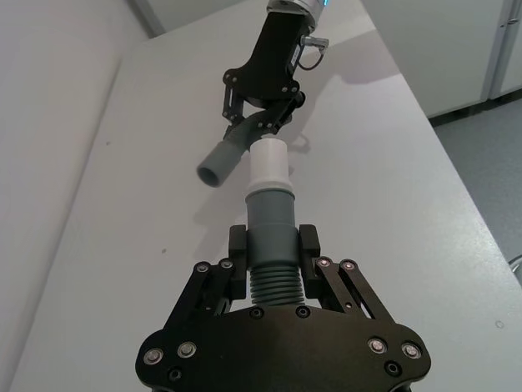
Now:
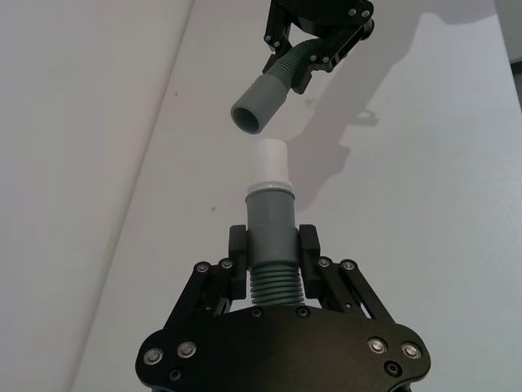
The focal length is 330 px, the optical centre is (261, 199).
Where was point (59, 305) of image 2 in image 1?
out of view
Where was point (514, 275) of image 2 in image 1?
[466, 264]
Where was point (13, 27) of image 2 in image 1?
out of view
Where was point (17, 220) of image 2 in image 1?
out of view
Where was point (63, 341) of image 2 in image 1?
out of view
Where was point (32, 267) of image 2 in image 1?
out of view
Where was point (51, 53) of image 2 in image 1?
out of view
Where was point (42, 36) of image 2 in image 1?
out of view
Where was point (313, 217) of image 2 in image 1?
hidden
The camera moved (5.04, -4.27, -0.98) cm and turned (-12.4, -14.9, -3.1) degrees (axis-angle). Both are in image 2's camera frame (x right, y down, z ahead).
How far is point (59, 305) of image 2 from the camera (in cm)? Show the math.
In image 1: out of view, so can't triangulate
Estimated depth ≈ 34.2 cm
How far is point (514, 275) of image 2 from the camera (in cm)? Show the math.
In image 1: (466, 264)
Lens distortion: small
With the camera's turn undone = (466, 264) rotated by (12.4, 14.9, 3.1) degrees = (600, 214)
Shift in x = 600 - 514 = 86 px
Pixels from centre = 600 - 261 = 339 px
Depth = (focal length · move right - pixels from centre · move ahead) / shift = (330 · 5.04 - 339 · (-0.98)) / 86 = (1663.2 - (-332.22)) / 86 = 1995.42 / 86 = 23.2 cm
